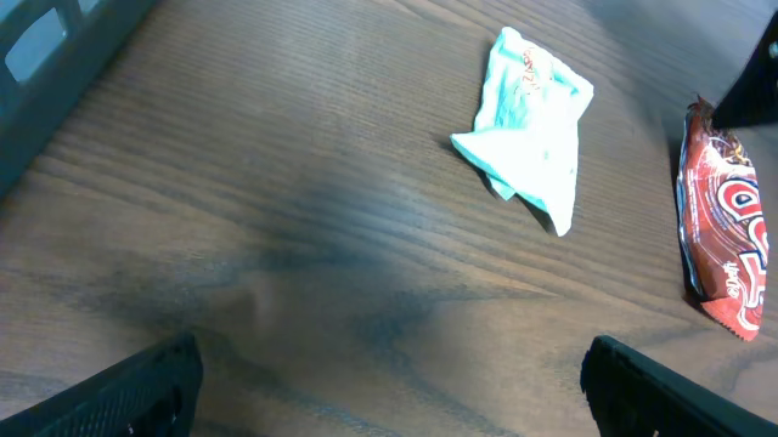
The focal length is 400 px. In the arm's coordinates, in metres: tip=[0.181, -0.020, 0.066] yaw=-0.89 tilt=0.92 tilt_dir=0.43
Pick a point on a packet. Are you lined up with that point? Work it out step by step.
Packet: pixel (528, 128)
Spot straight below the gripper: (325, 374)
Offset right in the image ≈ 0.097 m
Offset up in the image ≈ 0.130 m
Image right, in the arm's axes = (cos(yaw), sin(yaw)) = (cos(-0.89), sin(-0.89)) = (0.629, -0.777)
Image up, in the arm's axes = (-sin(yaw), cos(yaw)) = (0.777, 0.629)
Move = offset right × image right + offset up × image up = 0.097 × (0.629, -0.777) + 0.130 × (0.777, 0.629) = (0.162, 0.006) m
Goal = tip + move = (0.181, -0.020) + (0.162, 0.006) = (0.343, -0.014) m
Distance to move = √(0.162² + 0.006²) = 0.162 m
Lined up (within 0.02 m)? 0.162 ≥ 0.02, so no
